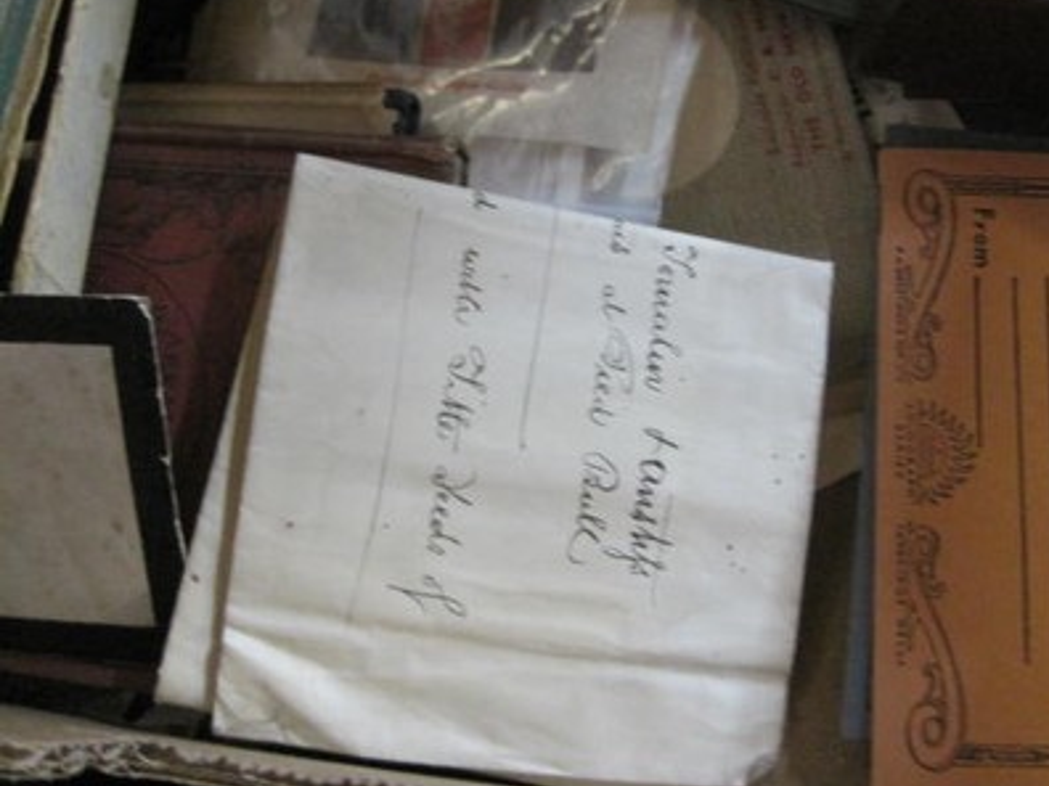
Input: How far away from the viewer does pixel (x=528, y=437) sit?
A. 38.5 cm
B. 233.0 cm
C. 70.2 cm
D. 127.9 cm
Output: A
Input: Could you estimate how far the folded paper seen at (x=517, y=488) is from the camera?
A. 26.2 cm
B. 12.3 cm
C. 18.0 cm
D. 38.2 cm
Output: D
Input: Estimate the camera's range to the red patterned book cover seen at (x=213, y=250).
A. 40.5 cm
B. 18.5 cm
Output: A
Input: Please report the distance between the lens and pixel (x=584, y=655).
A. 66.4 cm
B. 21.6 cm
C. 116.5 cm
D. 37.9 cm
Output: D
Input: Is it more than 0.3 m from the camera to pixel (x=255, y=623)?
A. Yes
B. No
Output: A
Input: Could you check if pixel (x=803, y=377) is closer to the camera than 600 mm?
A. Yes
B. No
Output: A
